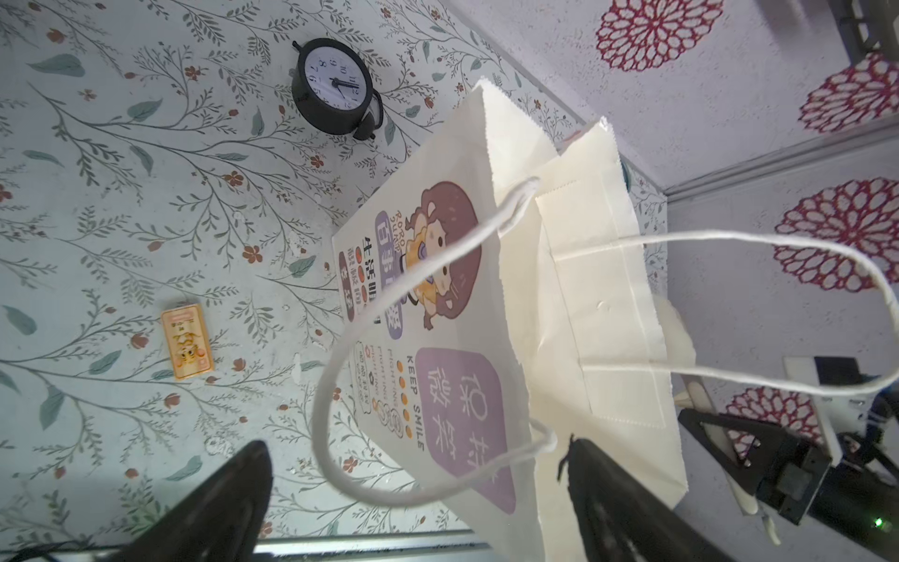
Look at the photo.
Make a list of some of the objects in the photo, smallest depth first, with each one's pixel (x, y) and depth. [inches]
white paper bag: [448, 380]; 7.5 in
small orange box: [186, 332]; 11.0 in
black alarm clock: [332, 89]; 14.2 in

